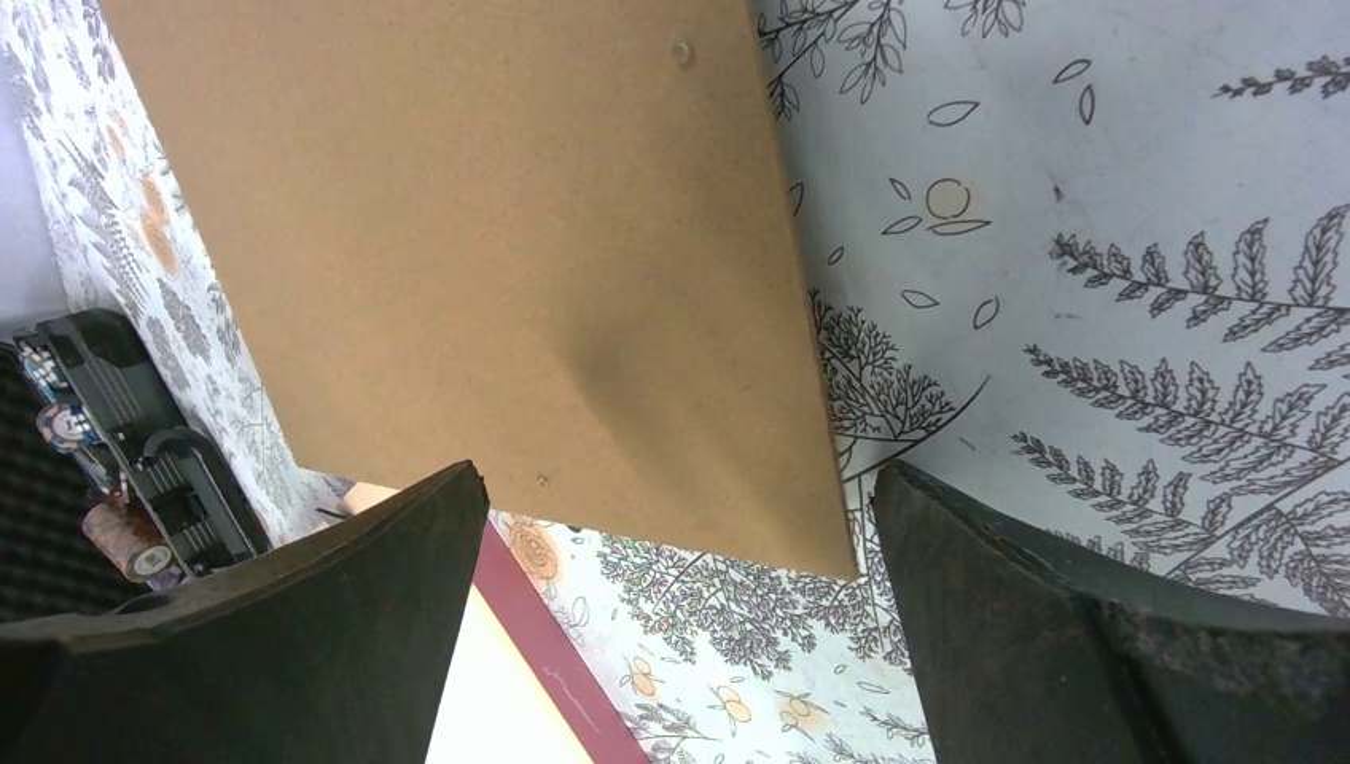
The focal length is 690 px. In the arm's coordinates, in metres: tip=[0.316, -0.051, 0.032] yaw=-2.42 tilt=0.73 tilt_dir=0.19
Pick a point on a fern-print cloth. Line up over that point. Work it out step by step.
Fern-print cloth: at (1070, 159)
Going straight down, the gripper lands at: (738, 427)
Error right in the picture ≈ 0.054 m
Error up in the picture ≈ 0.068 m
Picture right, in the arm's axes = (cos(yaw), sin(yaw)) = (cos(-2.42), sin(-2.42)) = (-0.751, -0.661)
Picture up, in the arm's axes = (-sin(yaw), cos(yaw)) = (0.661, -0.751)
Move = error right × picture right + error up × picture up = 0.054 × (-0.751, -0.661) + 0.068 × (0.661, -0.751) = (0.004, -0.087) m
Goal = tip + move = (0.316, -0.051) + (0.004, -0.087) = (0.320, -0.138) m
Length of the move = √(0.004² + (-0.087)²) = 0.087 m
Lined up to begin with (within 0.02 m)? 0.087 ≥ 0.02, so no
